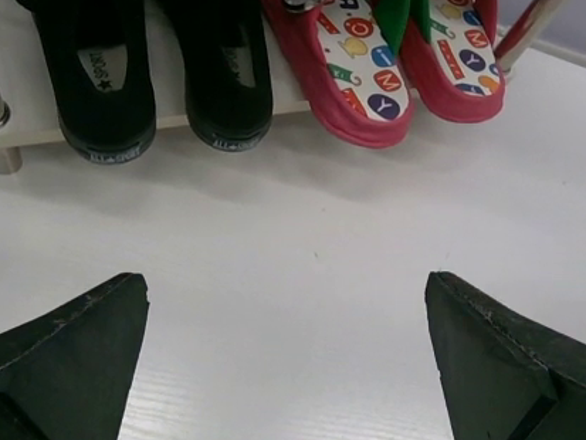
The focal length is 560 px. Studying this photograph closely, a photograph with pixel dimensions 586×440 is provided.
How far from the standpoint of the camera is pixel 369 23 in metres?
0.481

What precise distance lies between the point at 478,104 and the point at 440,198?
0.106 meters

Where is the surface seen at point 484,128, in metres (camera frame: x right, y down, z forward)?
(0.209, -0.100, 0.600)

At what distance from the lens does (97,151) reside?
37.8 cm

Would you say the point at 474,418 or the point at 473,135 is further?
the point at 473,135

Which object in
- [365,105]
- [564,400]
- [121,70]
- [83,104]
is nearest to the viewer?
[564,400]

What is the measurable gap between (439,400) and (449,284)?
1.147 feet

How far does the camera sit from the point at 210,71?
405mm

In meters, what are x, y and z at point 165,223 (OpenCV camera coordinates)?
(-0.105, 0.003, 0.461)

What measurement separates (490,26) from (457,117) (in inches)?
4.09

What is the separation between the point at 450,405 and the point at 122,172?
1.294 ft

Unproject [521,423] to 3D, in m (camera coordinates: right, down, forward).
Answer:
(0.037, 0.033, 0.087)

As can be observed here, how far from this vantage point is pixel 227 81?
0.404 m

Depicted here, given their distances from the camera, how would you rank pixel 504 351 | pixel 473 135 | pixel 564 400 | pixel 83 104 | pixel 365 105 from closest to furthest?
pixel 564 400, pixel 504 351, pixel 83 104, pixel 365 105, pixel 473 135

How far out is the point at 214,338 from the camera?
1.404ft

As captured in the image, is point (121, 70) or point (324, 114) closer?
point (121, 70)

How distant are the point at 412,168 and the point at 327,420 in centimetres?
26.0

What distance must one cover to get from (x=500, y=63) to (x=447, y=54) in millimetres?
91

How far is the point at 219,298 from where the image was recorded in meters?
0.443

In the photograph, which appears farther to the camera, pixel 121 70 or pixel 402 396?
pixel 402 396

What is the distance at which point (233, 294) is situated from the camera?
1.469 ft

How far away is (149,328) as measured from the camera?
1.377 feet

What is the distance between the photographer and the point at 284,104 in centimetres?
46.4
